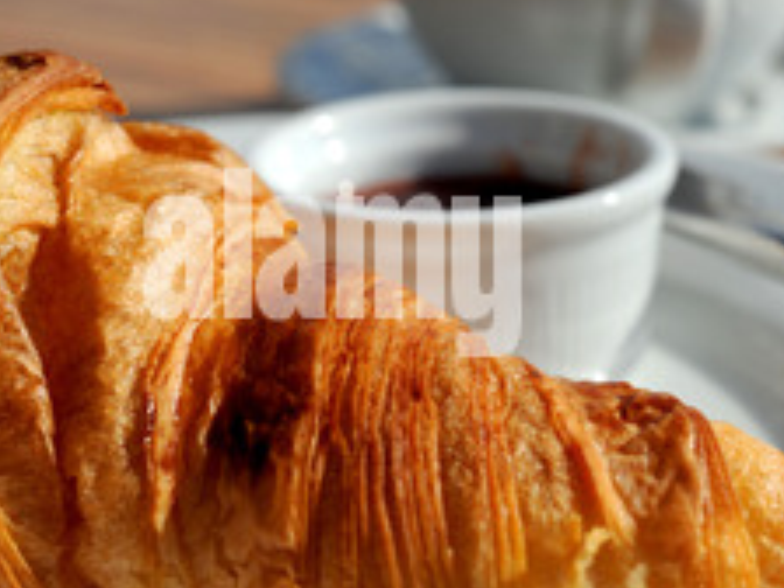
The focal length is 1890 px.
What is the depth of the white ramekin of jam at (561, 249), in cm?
29.5
